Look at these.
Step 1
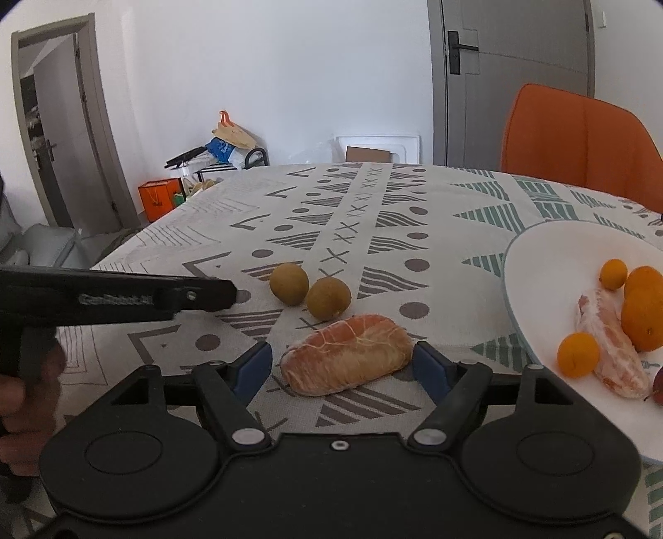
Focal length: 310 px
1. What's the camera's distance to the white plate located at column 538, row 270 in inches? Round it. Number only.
7
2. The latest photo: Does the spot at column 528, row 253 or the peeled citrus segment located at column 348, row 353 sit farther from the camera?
spot at column 528, row 253
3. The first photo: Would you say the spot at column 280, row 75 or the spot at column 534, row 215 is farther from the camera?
spot at column 280, row 75
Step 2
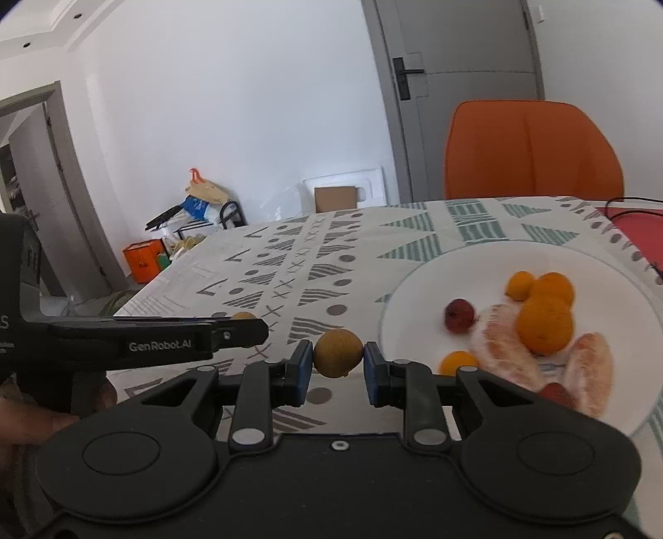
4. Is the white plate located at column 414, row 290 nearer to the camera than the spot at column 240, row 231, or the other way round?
white plate located at column 414, row 290
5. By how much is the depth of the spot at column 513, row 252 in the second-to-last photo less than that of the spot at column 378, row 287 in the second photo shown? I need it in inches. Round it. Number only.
5
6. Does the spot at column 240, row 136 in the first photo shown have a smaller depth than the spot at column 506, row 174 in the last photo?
No.
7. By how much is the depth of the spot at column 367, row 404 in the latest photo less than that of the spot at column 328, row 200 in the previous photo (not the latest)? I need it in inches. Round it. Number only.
6
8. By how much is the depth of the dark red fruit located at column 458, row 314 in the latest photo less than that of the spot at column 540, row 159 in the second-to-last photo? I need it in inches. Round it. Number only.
12
